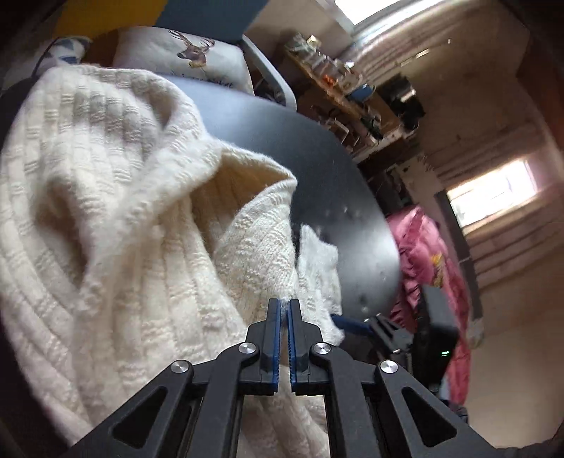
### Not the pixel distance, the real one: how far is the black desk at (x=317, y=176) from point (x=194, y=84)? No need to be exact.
Around 12 inches.

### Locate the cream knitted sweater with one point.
(x=116, y=226)

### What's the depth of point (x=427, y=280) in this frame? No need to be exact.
Roughly 34 inches.

